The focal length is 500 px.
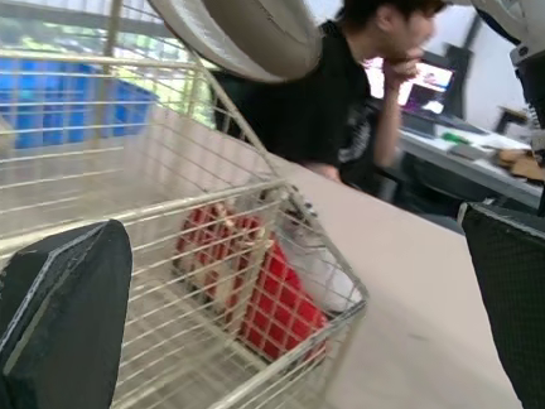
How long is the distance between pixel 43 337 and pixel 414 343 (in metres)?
0.387

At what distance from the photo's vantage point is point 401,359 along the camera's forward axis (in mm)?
385

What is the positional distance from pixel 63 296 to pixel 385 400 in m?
0.315

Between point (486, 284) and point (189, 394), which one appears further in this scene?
point (189, 394)

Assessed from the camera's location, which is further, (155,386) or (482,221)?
(155,386)

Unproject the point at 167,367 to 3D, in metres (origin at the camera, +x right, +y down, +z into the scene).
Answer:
(-0.064, 0.101, 0.308)

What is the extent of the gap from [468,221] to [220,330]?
0.897 ft

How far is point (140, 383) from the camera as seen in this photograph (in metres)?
0.290

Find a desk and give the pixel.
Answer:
(498, 181)

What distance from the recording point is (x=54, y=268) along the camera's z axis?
0.069 metres

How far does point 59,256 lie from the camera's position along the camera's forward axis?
0.237 ft

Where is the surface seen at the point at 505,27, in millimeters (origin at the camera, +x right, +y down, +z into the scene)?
(122, -93, 269)

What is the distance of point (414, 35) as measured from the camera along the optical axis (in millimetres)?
1043

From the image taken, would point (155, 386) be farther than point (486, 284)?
Yes

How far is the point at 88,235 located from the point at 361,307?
0.218 m

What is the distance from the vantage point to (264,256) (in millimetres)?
364

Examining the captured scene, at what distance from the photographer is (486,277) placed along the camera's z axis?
3.71 inches

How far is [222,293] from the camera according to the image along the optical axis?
1.185 ft
